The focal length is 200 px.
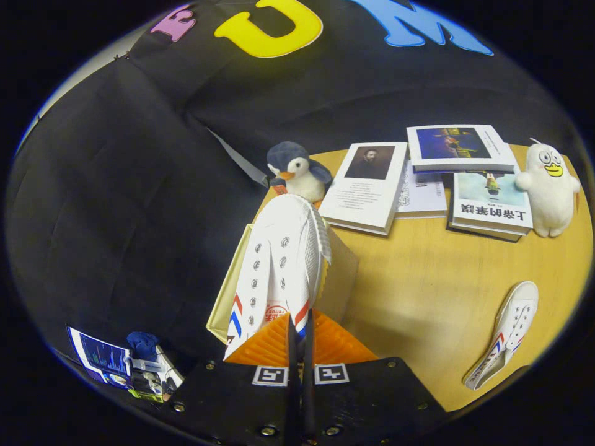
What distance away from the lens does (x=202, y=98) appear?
2.321 ft

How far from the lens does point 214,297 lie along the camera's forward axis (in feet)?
3.32

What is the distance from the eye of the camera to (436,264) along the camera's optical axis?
32.3cm

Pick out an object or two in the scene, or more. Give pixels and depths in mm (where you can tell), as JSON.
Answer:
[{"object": "white plush duck", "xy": [546, 186]}, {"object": "wooden desk", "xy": [431, 291], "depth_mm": 300}, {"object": "storage box", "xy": [341, 272], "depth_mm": 341}, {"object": "plush penguin", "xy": [295, 170], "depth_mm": 460}, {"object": "monitor screen", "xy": [100, 355]}, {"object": "white shoe", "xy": [277, 266], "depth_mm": 156}]

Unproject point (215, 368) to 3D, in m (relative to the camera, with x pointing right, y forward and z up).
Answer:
(-0.035, 0.059, -0.069)

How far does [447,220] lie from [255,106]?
80.6 cm

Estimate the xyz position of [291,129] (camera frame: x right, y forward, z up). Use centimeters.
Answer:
(-2.6, 75.7, 44.4)

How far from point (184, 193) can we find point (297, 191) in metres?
0.69

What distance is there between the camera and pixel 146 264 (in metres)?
0.76

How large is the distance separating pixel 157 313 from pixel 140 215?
22.09 inches

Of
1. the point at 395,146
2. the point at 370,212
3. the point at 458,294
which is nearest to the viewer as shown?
the point at 458,294

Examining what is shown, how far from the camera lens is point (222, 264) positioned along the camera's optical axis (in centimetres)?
107.6

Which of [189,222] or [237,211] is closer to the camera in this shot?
[189,222]

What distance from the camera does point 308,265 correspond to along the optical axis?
0.14 meters

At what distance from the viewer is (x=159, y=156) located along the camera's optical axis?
0.79 meters

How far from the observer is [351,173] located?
1.613 feet

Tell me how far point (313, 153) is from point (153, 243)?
0.88 metres

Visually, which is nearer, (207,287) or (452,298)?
(452,298)
